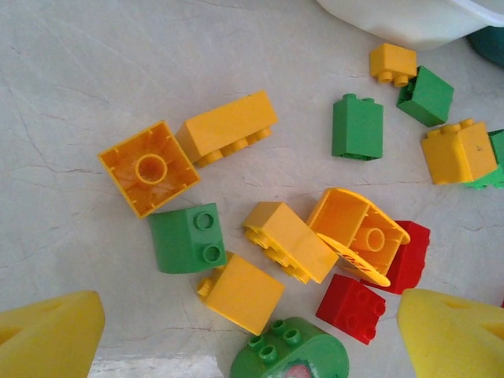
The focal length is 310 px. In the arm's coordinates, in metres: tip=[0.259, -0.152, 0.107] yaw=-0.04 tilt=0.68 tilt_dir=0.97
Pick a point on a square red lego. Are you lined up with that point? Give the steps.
Square red lego: at (350, 307)
Going straight down, the gripper lands at: (199, 276)
Error right in the image ≈ 0.097 m
Error up in the image ≈ -0.027 m
Image right, in the arm's axes = (cos(yaw), sin(yaw)) = (cos(-0.04), sin(-0.04)) = (0.999, -0.040)
Image up, in the arm's axes = (-sin(yaw), cos(yaw)) = (0.040, 0.999)
Move = error right * image right + error up * image up = 0.097 * (0.999, -0.040) + (-0.027) * (0.040, 0.999) = (0.096, -0.031) m
Target = tip + move = (0.259, -0.152) + (0.096, -0.031) = (0.355, -0.183) m
Distance to move = sqrt(0.096^2 + (-0.031)^2) = 0.101 m
Lined up (within 0.02 m)? 0.101 >= 0.02, so no
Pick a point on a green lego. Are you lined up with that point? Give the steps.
Green lego: at (294, 350)
Going straight down, the gripper lands at: (199, 276)
Error right in the image ≈ 0.051 m
Error up in the image ≈ -0.042 m
Image right, in the arm's axes = (cos(yaw), sin(yaw)) = (cos(-0.04), sin(-0.04)) = (0.999, -0.040)
Image up, in the arm's axes = (-sin(yaw), cos(yaw)) = (0.040, 0.999)
Move = error right * image right + error up * image up = 0.051 * (0.999, -0.040) + (-0.042) * (0.040, 0.999) = (0.049, -0.044) m
Target = tip + move = (0.259, -0.152) + (0.049, -0.044) = (0.308, -0.196) m
Distance to move = sqrt(0.049^2 + (-0.044)^2) = 0.066 m
Lined up (within 0.02 m)? 0.066 >= 0.02, so no
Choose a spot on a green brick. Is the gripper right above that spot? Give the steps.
Green brick: at (357, 118)
Going straight down, the gripper lands at: (199, 276)
Error right in the image ≈ 0.109 m
Error up in the image ≈ 0.094 m
Image right, in the arm's axes = (cos(yaw), sin(yaw)) = (cos(-0.04), sin(-0.04)) = (0.999, -0.040)
Image up, in the arm's axes = (-sin(yaw), cos(yaw)) = (0.040, 0.999)
Move = error right * image right + error up * image up = 0.109 * (0.999, -0.040) + 0.094 * (0.040, 0.999) = (0.113, 0.090) m
Target = tip + move = (0.259, -0.152) + (0.113, 0.090) = (0.372, -0.062) m
Distance to move = sqrt(0.113^2 + 0.090^2) = 0.144 m
Lined up (within 0.02 m)? 0.144 >= 0.02, so no
